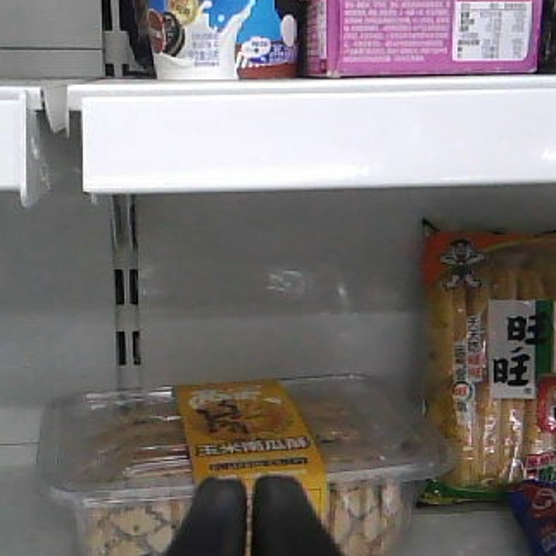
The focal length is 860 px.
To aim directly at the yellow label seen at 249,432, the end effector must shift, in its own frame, down.
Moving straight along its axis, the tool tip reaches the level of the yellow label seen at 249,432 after 359 millimeters.
